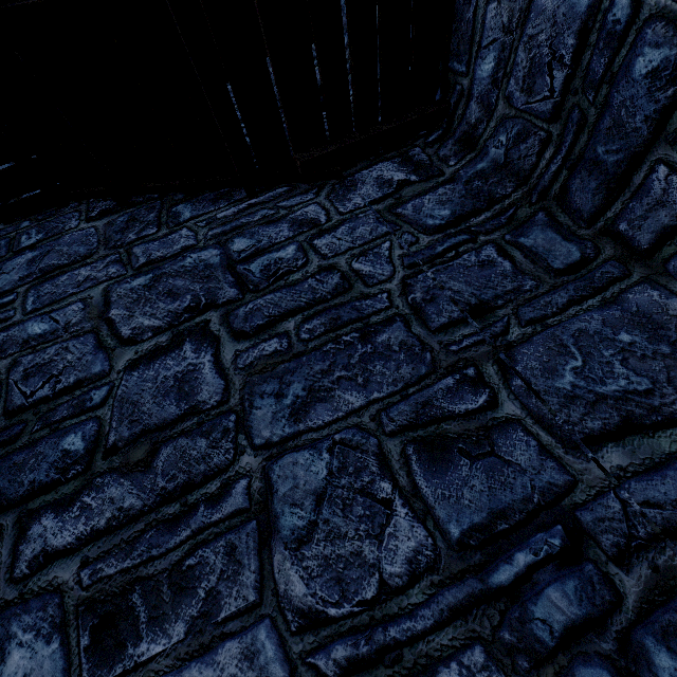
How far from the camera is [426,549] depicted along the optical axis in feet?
5.24

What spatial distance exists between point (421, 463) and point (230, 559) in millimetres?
1083

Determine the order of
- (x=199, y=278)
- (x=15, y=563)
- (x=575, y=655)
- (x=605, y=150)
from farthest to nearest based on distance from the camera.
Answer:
(x=199, y=278) > (x=605, y=150) > (x=15, y=563) > (x=575, y=655)

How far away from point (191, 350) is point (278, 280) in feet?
2.76

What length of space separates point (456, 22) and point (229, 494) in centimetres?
399

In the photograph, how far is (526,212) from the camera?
266 cm

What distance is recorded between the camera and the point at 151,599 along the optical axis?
1.65m

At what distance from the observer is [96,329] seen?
8.88 ft

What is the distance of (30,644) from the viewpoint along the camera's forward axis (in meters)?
1.62

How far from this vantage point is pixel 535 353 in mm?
2055

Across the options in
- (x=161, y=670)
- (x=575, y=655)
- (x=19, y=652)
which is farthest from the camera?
(x=19, y=652)

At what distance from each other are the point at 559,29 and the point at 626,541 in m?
2.94

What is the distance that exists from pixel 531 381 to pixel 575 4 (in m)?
2.25

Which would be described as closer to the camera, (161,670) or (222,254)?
(161,670)

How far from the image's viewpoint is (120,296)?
9.45 feet

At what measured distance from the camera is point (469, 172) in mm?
3049

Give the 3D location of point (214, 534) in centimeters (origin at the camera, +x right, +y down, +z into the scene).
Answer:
(-65, 102, 176)

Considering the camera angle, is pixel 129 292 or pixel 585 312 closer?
pixel 585 312

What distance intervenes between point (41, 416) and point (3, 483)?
1.43 ft

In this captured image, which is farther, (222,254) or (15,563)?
(222,254)

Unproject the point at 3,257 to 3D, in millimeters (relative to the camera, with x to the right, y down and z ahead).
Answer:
(-3425, -828, 3463)

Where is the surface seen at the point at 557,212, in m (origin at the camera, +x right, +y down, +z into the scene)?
(1.65, -0.95, 2.54)

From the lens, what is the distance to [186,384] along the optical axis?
230 cm
